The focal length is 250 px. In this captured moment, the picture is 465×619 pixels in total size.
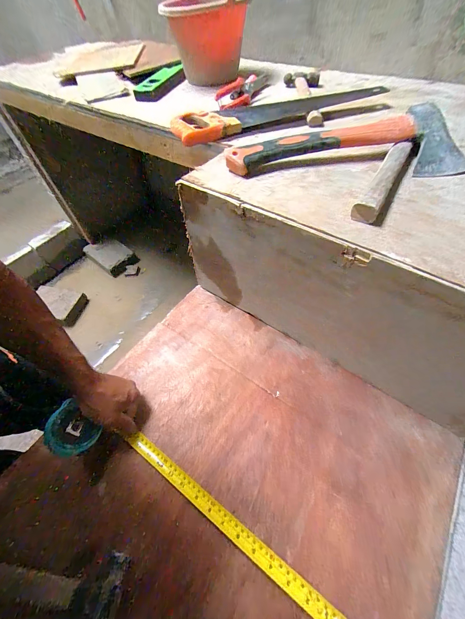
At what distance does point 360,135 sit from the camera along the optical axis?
0.440 metres

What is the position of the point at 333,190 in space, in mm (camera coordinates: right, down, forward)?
(161, -190, 397)

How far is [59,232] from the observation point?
5.383ft

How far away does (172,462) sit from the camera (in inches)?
16.29

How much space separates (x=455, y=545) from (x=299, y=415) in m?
0.264

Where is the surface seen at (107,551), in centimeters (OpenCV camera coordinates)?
(-18.0, 34.8, 35.8)

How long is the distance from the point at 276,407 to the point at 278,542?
187 millimetres

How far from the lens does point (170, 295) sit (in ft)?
5.161

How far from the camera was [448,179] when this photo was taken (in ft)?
1.316

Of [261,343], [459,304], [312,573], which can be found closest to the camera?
[459,304]

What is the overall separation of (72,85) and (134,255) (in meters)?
0.923

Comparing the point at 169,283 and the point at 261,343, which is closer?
the point at 261,343

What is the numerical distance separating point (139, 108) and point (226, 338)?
0.765 metres

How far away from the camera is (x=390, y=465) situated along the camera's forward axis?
15.80 inches

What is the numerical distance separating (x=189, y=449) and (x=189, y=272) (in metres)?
1.314

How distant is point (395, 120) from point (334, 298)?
33.2cm

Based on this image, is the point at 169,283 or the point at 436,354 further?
the point at 169,283

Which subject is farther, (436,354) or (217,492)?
(217,492)

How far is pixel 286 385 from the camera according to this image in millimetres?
487

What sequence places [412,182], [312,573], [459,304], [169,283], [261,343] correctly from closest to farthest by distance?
[459,304] → [312,573] → [412,182] → [261,343] → [169,283]

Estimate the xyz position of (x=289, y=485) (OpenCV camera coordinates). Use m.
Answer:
(0.090, 0.280, 0.396)

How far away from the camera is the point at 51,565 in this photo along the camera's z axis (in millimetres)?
342

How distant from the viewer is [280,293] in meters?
0.486
